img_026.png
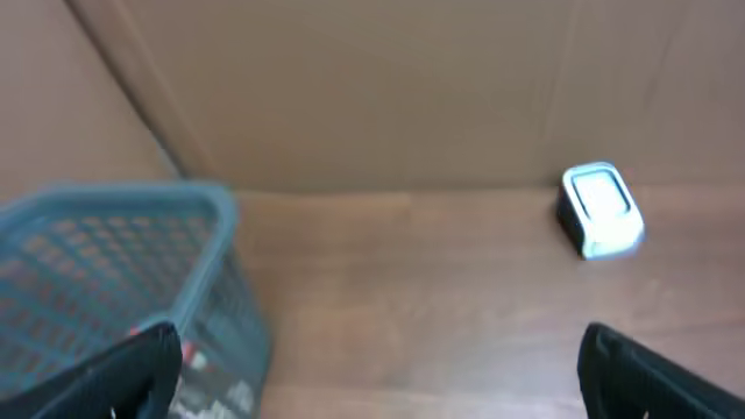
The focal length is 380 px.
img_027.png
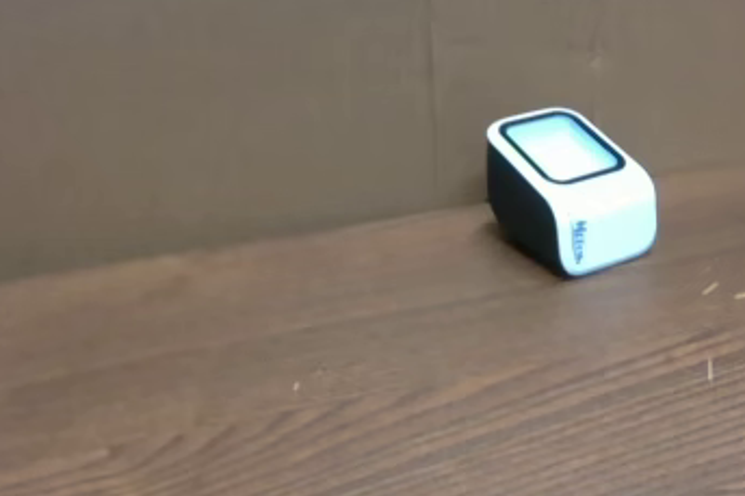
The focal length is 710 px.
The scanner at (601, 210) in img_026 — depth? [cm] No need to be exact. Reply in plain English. Roughly 59 centimeters from the viewpoint.
